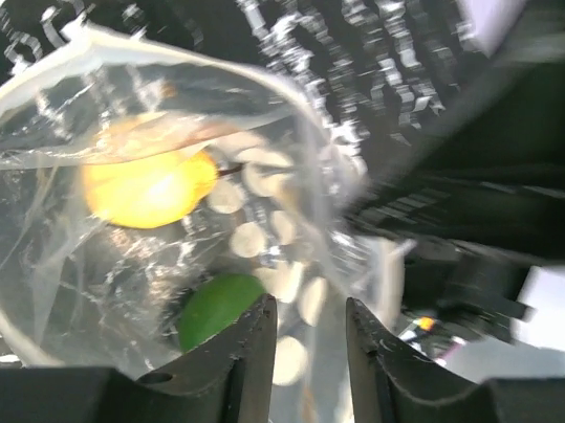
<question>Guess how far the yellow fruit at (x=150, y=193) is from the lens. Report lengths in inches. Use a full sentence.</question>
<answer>The range from the camera to the yellow fruit at (x=150, y=193) is 11 inches.</answer>
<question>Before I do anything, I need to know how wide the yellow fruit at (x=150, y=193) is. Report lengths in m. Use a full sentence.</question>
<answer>A gripper closing on the yellow fruit at (x=150, y=193) needs an opening of about 0.05 meters.</answer>
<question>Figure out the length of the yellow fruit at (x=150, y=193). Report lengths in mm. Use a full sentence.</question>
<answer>The longest side of the yellow fruit at (x=150, y=193) is approximately 89 millimeters.</answer>
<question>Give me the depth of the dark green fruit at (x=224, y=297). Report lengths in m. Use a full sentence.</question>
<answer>From the viewpoint of this photo, the dark green fruit at (x=224, y=297) is 0.32 meters away.</answer>
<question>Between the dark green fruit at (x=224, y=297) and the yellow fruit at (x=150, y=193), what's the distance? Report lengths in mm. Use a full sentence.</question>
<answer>The distance from the dark green fruit at (x=224, y=297) to the yellow fruit at (x=150, y=193) is 95 millimeters.</answer>
